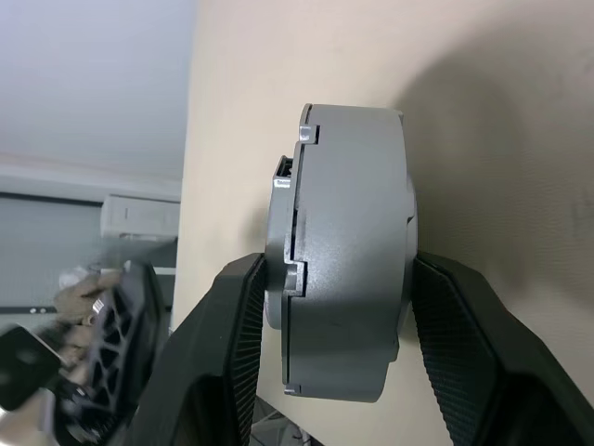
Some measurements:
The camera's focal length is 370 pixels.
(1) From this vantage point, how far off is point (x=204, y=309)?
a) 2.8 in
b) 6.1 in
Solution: a
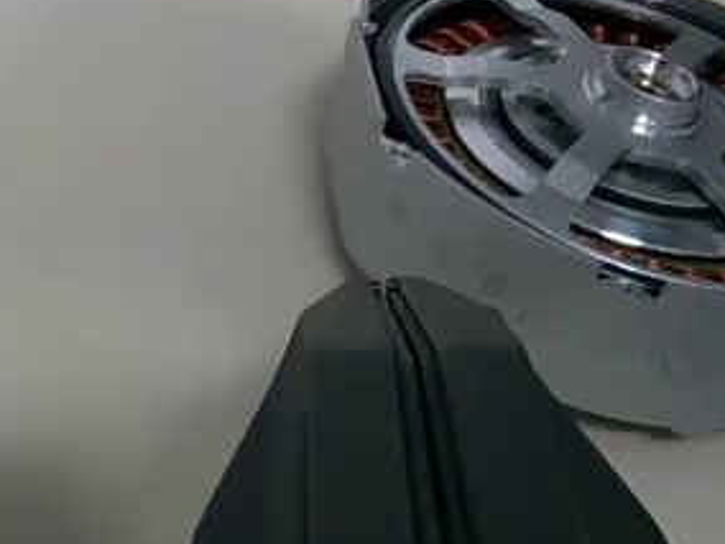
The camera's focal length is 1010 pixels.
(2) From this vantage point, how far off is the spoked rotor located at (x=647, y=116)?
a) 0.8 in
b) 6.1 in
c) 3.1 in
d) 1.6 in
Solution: b
